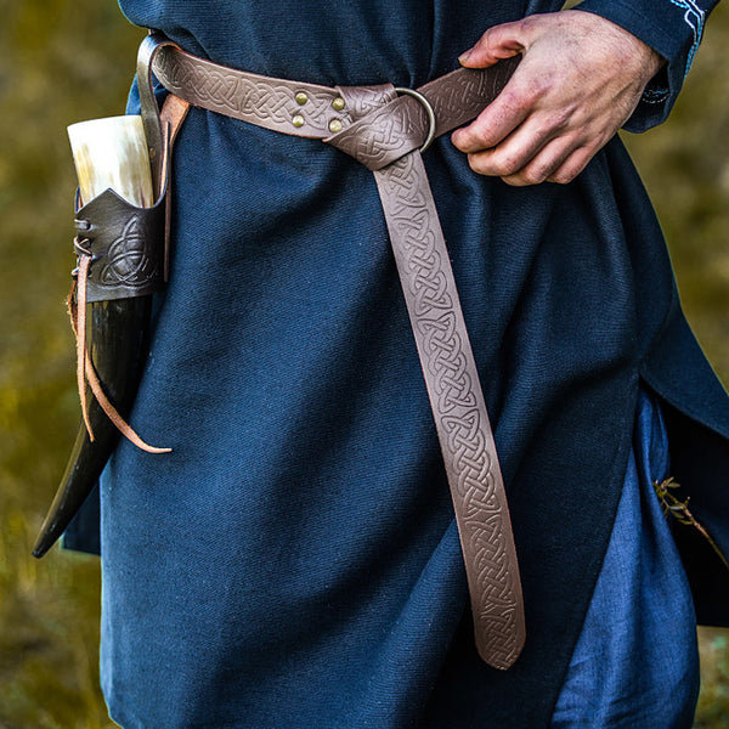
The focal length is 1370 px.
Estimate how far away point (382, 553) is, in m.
0.81
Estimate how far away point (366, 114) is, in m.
0.78
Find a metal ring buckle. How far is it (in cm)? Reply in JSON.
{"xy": [427, 111], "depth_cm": 78.6}
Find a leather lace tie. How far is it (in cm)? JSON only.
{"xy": [86, 359], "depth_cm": 82.7}
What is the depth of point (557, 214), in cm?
84.6
